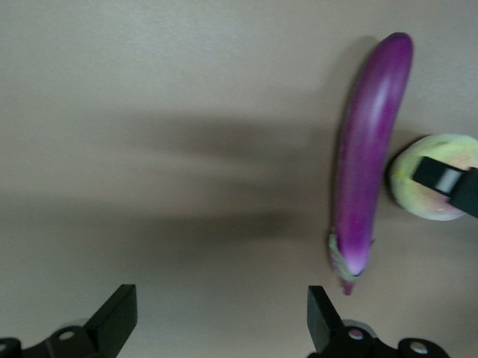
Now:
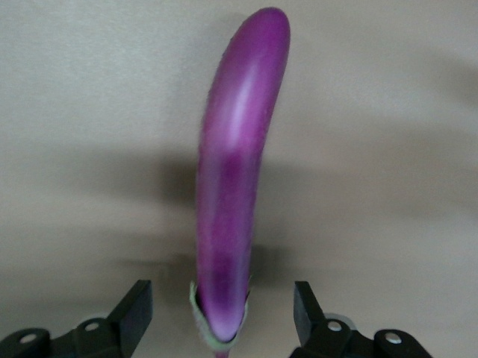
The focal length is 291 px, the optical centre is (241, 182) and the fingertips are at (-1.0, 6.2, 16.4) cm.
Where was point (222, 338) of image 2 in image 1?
[353, 273]
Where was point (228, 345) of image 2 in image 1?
[356, 278]
